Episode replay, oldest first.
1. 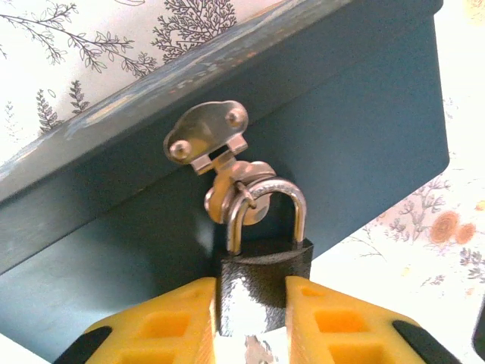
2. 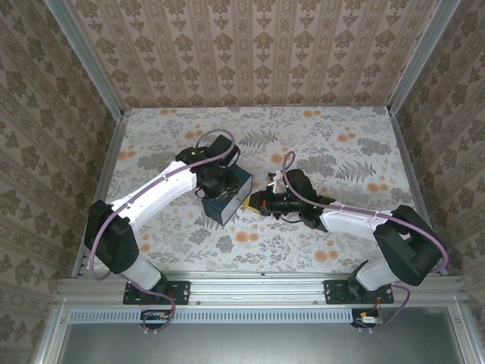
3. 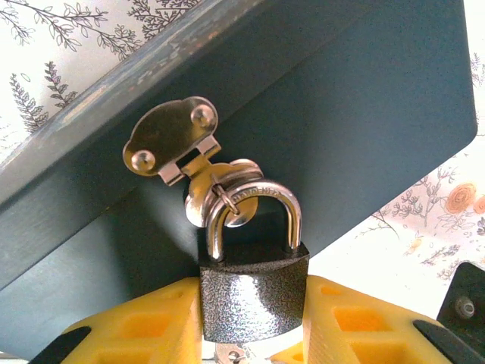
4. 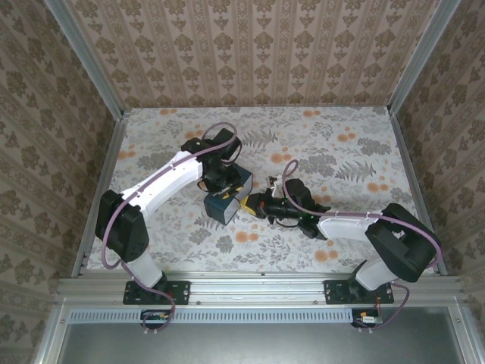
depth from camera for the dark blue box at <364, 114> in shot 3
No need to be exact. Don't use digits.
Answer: three inches
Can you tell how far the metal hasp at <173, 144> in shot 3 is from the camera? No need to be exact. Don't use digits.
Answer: three inches
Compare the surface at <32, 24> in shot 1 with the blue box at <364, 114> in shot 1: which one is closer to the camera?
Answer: the blue box at <364, 114> in shot 1
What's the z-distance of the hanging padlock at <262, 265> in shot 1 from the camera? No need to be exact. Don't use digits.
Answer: three inches
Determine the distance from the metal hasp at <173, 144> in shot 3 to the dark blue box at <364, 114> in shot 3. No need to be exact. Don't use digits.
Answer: two inches
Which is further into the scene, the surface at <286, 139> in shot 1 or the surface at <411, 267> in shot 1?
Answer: the surface at <411, 267> in shot 1
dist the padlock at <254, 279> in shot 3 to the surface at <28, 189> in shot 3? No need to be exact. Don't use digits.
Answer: two inches
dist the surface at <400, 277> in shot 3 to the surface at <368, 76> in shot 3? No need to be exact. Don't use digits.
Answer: thirteen inches
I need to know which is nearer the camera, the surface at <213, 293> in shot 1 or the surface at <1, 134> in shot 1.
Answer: the surface at <213, 293> in shot 1
